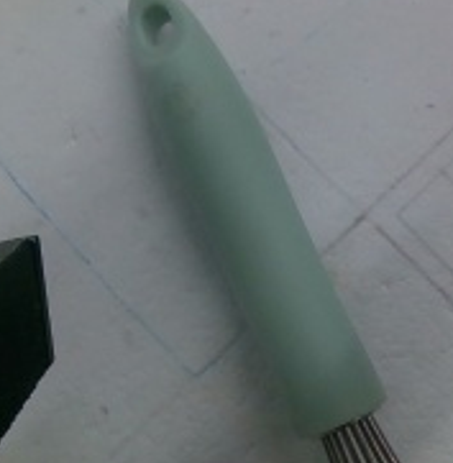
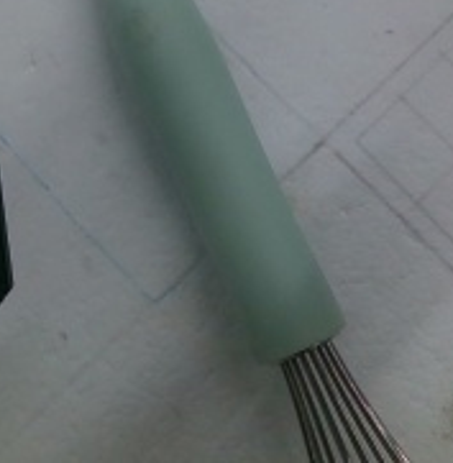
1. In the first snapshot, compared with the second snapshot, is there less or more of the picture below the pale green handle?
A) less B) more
A
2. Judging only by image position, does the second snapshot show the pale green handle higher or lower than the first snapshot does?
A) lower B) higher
B
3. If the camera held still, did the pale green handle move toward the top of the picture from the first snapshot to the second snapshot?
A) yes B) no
A
